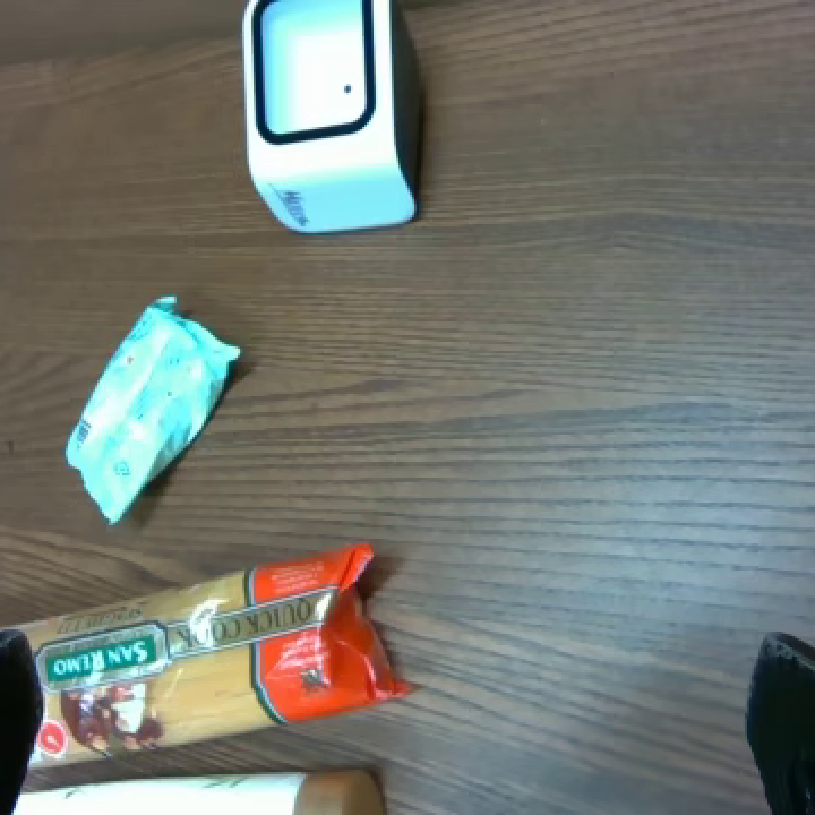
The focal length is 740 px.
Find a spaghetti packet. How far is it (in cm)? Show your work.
Position in the image: (238, 655)
Edge pixels: (189, 587), (222, 735)
Size in the image = sqrt((222 - 189)**2 + (735 - 587)**2) = 152 px
Real size ~ 7.4 cm
Depth = focal length * real size / size in the image = 740 * 7.4 / 152 = 36.0 cm
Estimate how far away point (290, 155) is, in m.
0.403
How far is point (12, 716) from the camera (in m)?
0.089
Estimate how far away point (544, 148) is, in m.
0.419
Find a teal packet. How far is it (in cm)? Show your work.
Position in the image: (161, 383)
Edge pixels: (86, 490), (203, 329)
Size in the image = sqrt((203 - 86)**2 + (490 - 329)**2) = 199 px
Real size ~ 12.3 cm
Depth = focal length * real size / size in the image = 740 * 12.3 / 199 = 45.7 cm
